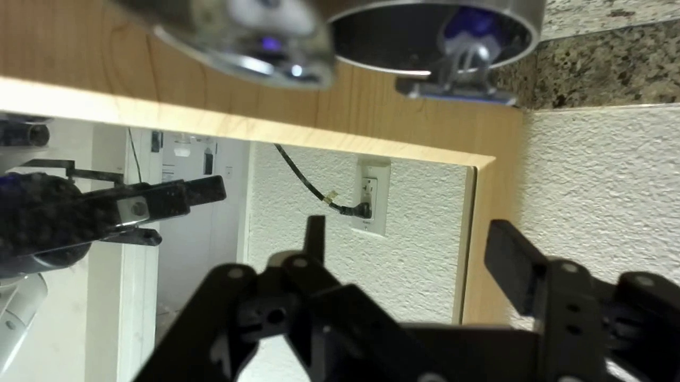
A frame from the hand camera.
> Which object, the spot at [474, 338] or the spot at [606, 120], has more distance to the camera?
spot at [606, 120]
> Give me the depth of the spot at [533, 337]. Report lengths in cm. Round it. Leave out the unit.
9
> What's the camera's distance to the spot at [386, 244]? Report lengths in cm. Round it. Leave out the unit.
59
